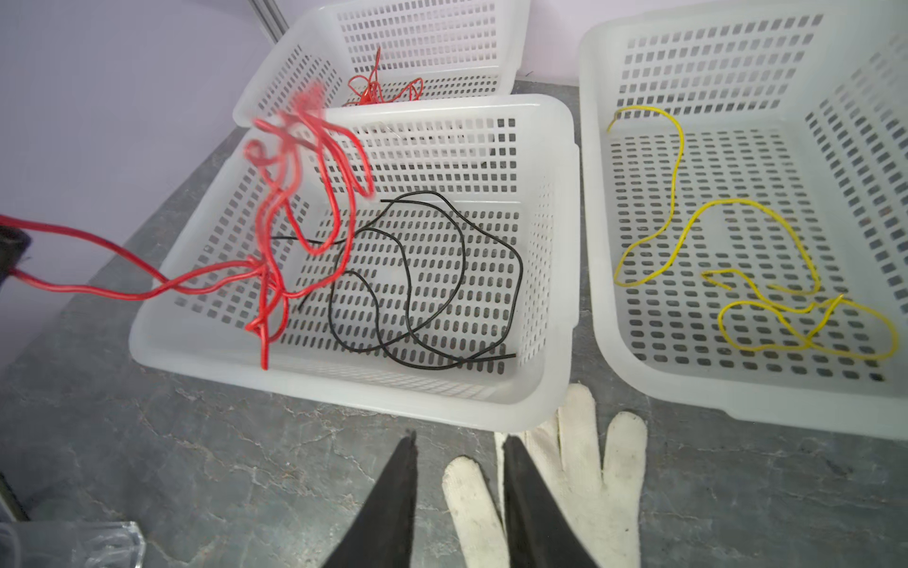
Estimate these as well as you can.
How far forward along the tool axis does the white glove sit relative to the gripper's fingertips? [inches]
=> 3.0 inches or so.
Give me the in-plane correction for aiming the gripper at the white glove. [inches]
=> Roughly 4.0 inches right and 6.0 inches down.
